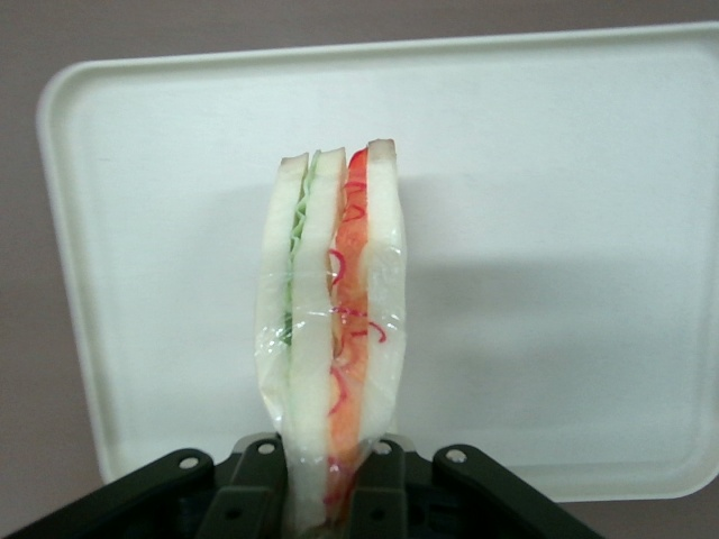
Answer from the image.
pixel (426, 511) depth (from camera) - 0.106 meters.
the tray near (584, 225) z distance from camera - 0.245 meters.
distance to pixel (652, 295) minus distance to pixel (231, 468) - 0.142 meters.
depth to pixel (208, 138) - 0.240 meters.
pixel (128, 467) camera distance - 0.279 meters.
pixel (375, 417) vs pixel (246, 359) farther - Pixel (246, 359).
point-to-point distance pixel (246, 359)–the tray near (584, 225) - 0.212 meters.
